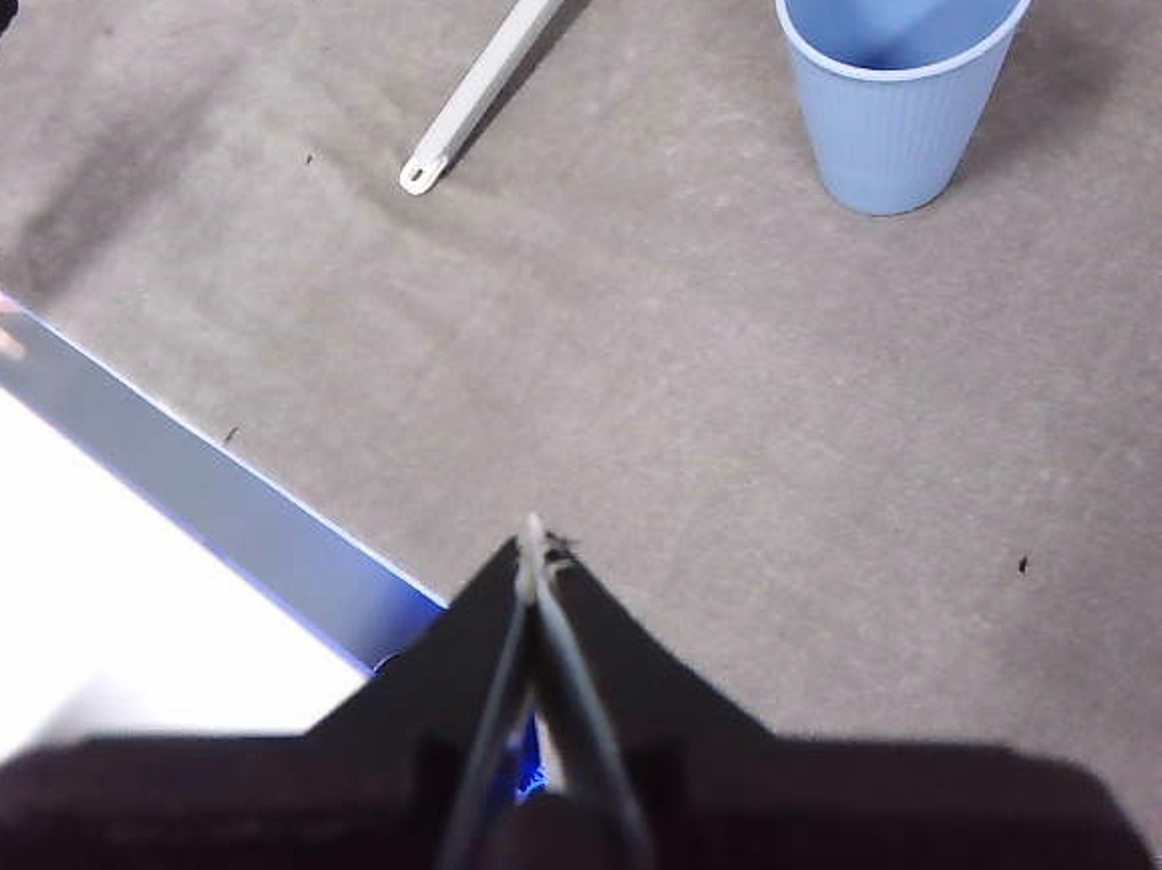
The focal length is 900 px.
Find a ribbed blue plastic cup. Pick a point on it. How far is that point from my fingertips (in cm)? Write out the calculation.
Where the fingertips would meet: pixel (533, 559), depth ≈ 13.4 cm
Ribbed blue plastic cup: pixel (905, 1), depth ≈ 34.7 cm
Ahead = object depth - fingertip depth = 34.7 - 13.4 = 21.3 cm
Right of the fingertips ≈ 14.1 cm
Down from the fingertips ≈ -17.2 cm
Distance = √(ahead² + right² + down²) = √(21.3² + 14.1² + (-17.2)²) = 30.8 cm
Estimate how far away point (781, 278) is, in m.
0.397
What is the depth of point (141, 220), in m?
0.514
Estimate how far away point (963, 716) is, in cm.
31.9
